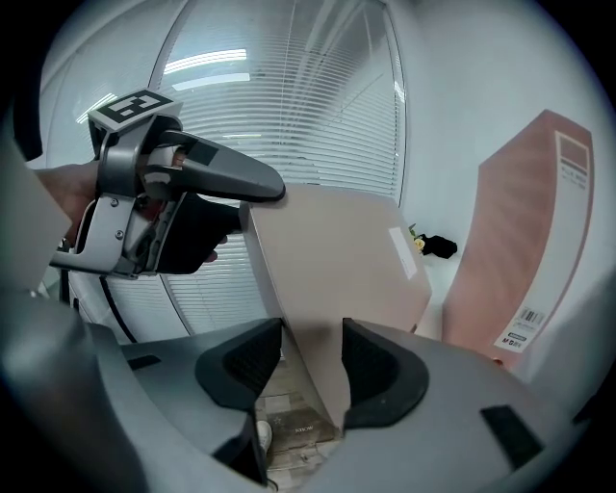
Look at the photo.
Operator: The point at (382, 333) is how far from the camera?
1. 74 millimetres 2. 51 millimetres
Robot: 1
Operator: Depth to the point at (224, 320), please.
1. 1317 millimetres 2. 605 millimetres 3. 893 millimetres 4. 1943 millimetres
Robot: 2
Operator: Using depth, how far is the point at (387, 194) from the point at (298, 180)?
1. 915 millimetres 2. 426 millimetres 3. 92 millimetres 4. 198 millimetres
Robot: 2
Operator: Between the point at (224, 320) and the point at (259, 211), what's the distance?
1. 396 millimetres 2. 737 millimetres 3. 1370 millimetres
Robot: 2
